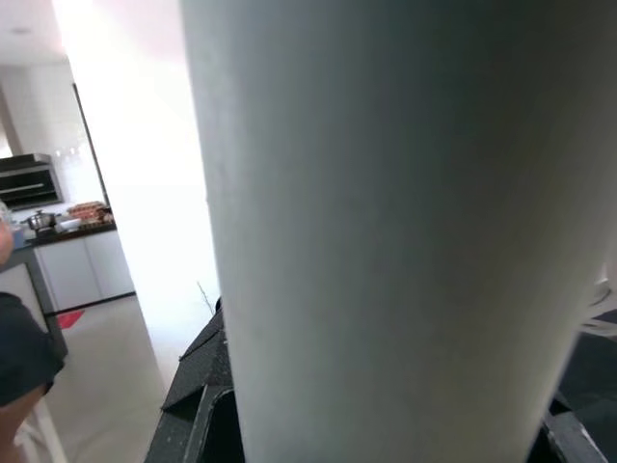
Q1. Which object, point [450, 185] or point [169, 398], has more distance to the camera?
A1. point [169, 398]

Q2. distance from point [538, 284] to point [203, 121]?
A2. roughly 5.0 cm

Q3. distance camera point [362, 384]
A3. roughly 5.7 cm

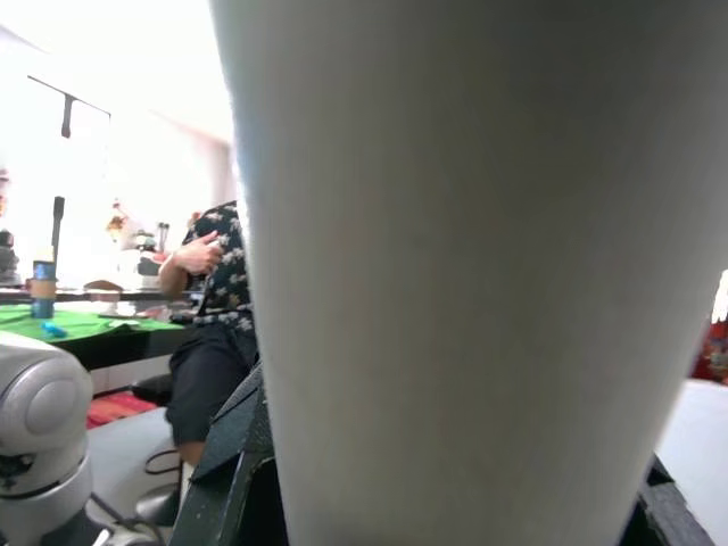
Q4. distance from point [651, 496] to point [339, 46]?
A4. roughly 7.2 cm

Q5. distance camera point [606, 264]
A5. roughly 4.7 cm

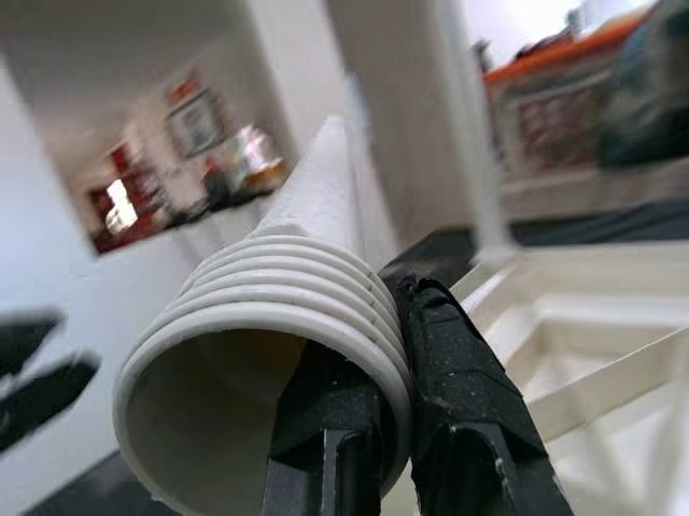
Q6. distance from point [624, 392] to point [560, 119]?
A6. roughly 88.0 cm

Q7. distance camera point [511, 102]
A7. roughly 106.6 cm

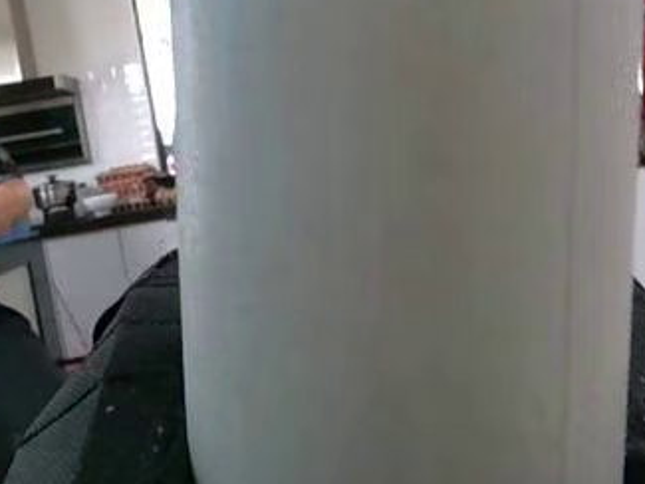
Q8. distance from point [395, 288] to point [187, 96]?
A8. roughly 2.2 cm

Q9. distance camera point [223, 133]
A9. roughly 5.8 cm

